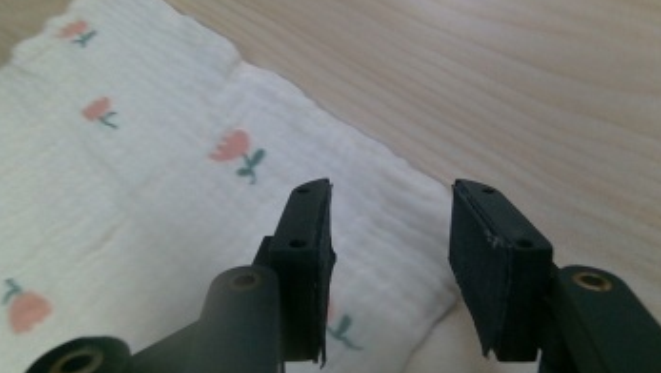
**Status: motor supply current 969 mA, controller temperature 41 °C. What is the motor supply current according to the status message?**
The motor supply current is 969 mA.

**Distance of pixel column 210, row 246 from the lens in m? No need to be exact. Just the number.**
0.16

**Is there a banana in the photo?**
No, there is no banana in the photo.

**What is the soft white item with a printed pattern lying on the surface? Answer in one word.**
Cloth

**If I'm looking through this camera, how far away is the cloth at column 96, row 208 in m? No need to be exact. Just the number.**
0.19

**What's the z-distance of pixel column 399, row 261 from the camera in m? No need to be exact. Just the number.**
0.14

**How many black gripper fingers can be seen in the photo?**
There are two black gripper fingers.

